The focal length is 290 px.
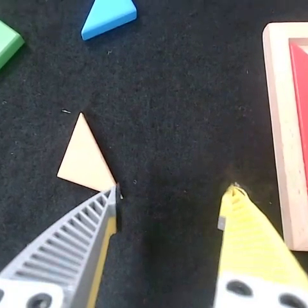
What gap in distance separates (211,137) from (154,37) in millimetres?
66

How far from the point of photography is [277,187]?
15.3 centimetres

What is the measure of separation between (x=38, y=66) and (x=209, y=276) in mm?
143

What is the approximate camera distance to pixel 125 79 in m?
0.161

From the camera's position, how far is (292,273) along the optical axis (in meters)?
0.081

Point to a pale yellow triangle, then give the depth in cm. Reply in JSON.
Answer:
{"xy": [84, 157], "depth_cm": 14.3}

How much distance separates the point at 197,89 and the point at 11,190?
0.368 ft

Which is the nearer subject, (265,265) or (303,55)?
(265,265)

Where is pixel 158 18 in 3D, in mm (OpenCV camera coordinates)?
(3, -79, 169)

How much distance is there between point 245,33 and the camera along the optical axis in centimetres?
16.9

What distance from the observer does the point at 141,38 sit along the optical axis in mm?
166

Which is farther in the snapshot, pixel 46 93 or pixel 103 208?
pixel 46 93

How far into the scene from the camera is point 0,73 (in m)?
0.159

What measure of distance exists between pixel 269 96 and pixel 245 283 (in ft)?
0.378

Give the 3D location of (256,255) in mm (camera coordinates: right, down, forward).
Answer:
(30, 30, 88)

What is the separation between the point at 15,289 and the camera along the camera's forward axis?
0.070 m

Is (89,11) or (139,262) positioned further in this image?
(89,11)

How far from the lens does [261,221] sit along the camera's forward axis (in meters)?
0.105
